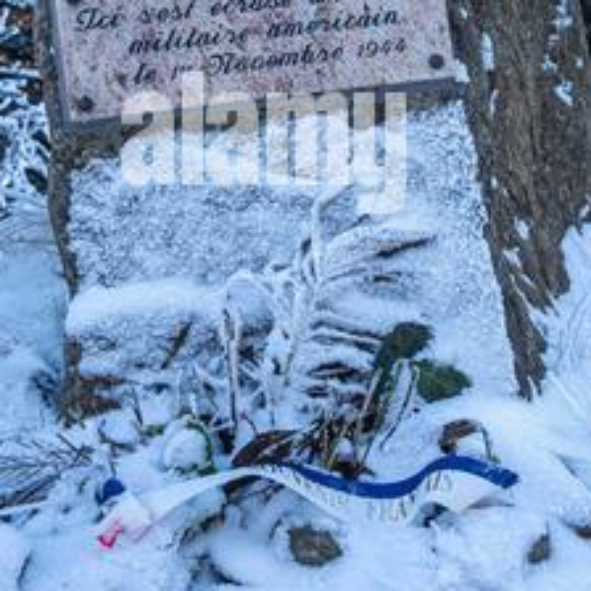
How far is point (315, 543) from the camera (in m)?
2.182
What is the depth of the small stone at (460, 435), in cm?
246.1
